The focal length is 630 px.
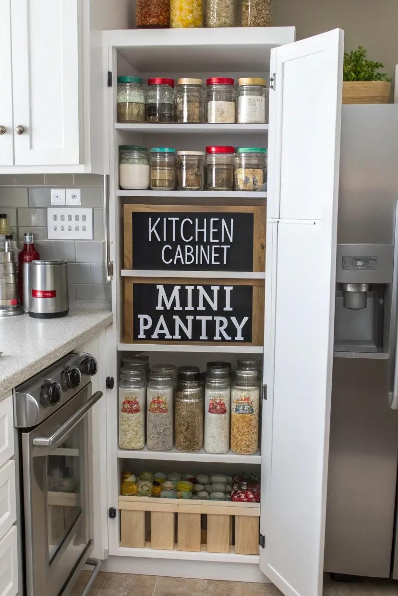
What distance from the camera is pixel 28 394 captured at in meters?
1.60

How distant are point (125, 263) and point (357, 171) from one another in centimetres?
92

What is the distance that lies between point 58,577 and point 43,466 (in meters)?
0.40

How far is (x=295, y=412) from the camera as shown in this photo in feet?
7.06

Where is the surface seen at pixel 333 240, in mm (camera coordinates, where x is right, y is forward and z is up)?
(413, 1922, 175)

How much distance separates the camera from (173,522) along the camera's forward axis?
2.44m

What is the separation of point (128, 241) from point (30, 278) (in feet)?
1.31

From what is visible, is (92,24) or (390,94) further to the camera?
(390,94)

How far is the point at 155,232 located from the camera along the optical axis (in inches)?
94.3

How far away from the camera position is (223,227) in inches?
93.0

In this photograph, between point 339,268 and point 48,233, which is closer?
point 339,268

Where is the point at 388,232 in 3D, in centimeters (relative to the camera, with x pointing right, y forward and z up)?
(66, 219, 23)

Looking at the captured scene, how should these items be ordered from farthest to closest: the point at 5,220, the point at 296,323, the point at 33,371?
the point at 5,220 > the point at 296,323 > the point at 33,371

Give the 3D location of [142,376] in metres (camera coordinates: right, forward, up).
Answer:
(-0.22, 2.46, -0.31)

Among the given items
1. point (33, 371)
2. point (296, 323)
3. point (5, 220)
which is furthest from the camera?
point (5, 220)

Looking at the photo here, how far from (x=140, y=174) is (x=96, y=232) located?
36cm

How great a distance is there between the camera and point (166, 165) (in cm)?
234

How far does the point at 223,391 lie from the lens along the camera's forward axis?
2.40 meters

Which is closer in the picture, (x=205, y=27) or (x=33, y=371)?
(x=33, y=371)

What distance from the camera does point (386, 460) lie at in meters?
2.29

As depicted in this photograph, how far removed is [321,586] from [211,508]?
1.66 feet

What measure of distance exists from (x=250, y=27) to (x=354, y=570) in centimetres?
203

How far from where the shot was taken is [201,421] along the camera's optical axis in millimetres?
2456
